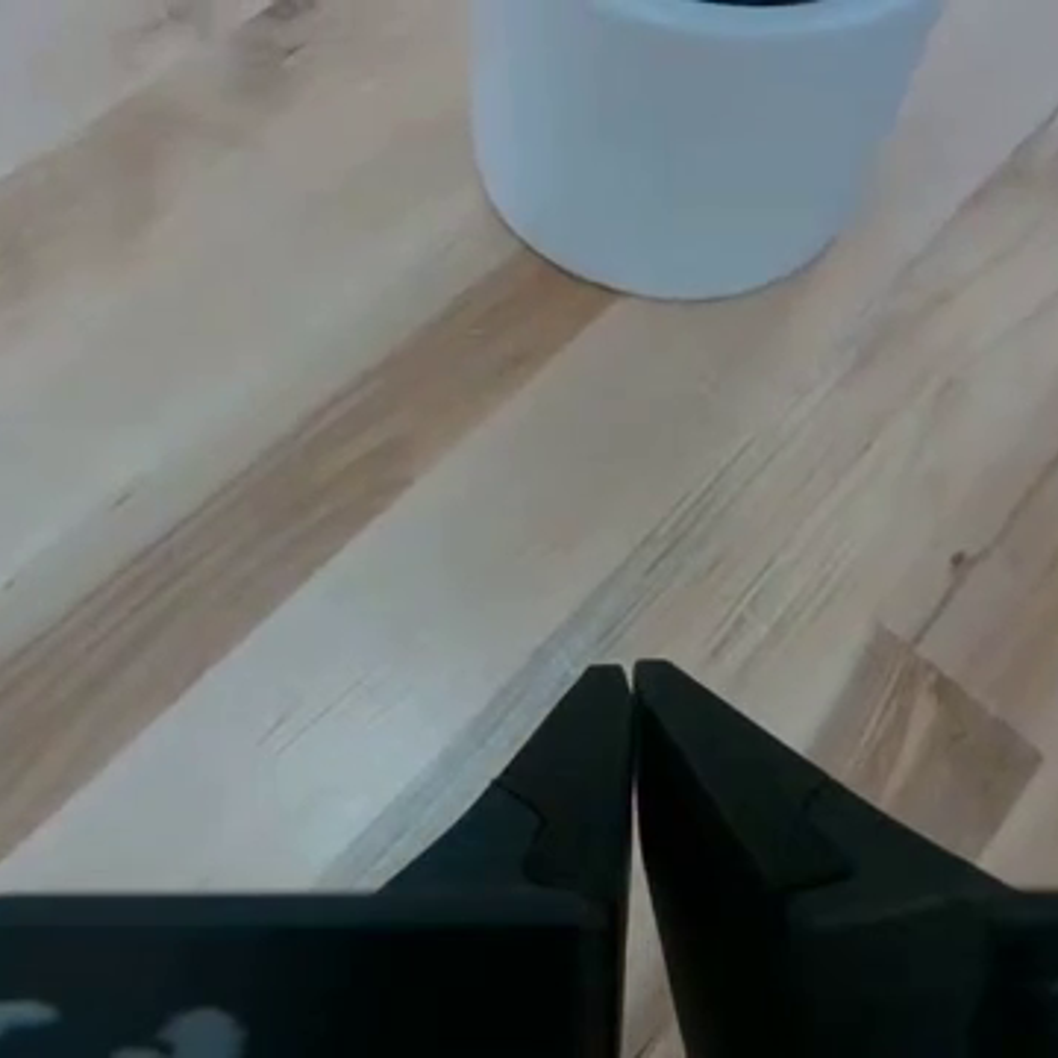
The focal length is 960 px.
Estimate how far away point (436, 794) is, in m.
0.176
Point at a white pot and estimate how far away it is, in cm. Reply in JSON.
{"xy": [686, 119], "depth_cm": 17.6}
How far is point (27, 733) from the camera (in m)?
0.177
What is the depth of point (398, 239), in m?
0.226
